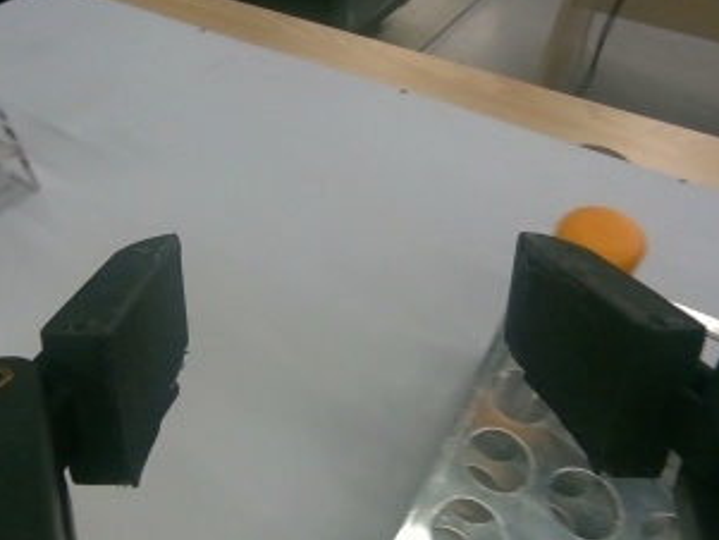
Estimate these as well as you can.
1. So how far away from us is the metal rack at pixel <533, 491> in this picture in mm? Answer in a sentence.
Along the camera's viewing axis, the metal rack at pixel <533, 491> is 144 mm out.
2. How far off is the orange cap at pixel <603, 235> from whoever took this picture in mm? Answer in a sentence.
Relative to the camera, the orange cap at pixel <603, 235> sits at a depth of 118 mm.
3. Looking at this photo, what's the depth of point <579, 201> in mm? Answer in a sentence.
The depth of point <579, 201> is 335 mm.
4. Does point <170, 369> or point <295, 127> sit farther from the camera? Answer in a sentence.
Of point <170, 369> and point <295, 127>, the one with the larger depth is point <295, 127>.
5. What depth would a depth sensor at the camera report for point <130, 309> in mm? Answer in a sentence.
The distance from the camera to point <130, 309> is 74 mm.
